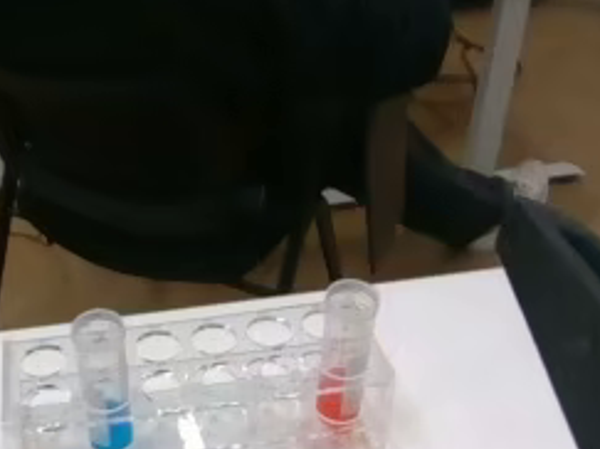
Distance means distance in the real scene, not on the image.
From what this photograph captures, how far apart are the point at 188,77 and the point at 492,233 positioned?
123.8 centimetres

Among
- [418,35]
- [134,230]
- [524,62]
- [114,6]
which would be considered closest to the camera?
[114,6]

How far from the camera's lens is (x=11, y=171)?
122.5cm

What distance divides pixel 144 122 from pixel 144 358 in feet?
1.588

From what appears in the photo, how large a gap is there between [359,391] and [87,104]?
0.598 metres

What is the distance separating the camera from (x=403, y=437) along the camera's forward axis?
54.8cm

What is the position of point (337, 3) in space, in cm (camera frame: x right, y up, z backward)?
(3.6, 24.5, -92.4)

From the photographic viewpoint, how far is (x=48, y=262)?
1.861 meters

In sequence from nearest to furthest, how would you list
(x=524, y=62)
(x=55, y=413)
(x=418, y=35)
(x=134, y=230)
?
1. (x=55, y=413)
2. (x=418, y=35)
3. (x=134, y=230)
4. (x=524, y=62)

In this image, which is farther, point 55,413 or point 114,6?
point 114,6

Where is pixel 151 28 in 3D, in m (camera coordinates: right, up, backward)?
(-0.163, 0.216, -0.871)

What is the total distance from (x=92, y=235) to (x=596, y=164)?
5.270ft

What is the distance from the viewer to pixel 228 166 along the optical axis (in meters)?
1.046

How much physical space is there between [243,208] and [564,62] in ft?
7.040

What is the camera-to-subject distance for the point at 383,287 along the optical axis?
682 millimetres

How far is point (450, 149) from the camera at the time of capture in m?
2.417

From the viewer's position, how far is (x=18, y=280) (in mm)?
1798

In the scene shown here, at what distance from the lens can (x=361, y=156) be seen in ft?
3.886

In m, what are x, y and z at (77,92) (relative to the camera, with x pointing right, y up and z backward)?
(-0.261, 0.156, -0.915)

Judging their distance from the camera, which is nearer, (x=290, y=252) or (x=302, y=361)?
(x=302, y=361)

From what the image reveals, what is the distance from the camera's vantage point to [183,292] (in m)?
1.794

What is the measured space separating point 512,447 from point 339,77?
554 millimetres

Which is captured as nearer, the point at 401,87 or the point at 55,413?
the point at 55,413
